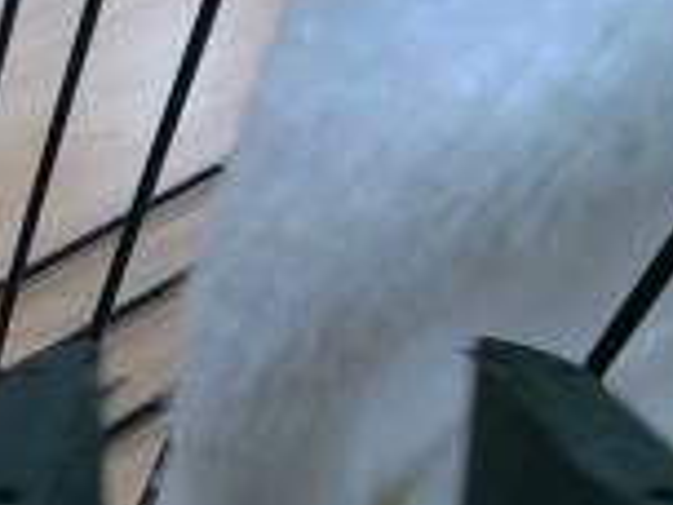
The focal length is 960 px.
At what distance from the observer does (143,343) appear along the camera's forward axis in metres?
0.26

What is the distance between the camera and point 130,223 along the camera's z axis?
0.743ft

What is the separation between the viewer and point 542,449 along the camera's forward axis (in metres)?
0.09

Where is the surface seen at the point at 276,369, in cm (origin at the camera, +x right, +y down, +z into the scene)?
(-0.7, 1.4, 11.3)

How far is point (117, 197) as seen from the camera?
0.30 m

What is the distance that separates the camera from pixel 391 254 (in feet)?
0.35

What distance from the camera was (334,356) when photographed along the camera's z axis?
0.11 metres

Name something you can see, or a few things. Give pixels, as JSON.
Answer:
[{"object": "black wire rack", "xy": [59, 117]}, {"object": "white fluffy cloth", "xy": [577, 210]}]

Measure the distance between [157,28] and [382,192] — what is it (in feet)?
0.94

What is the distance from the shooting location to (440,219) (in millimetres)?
106

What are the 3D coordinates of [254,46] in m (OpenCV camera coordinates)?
(-0.032, -0.075, 0.366)

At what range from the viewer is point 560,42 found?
0.10 meters

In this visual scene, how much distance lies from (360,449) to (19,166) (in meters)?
0.22
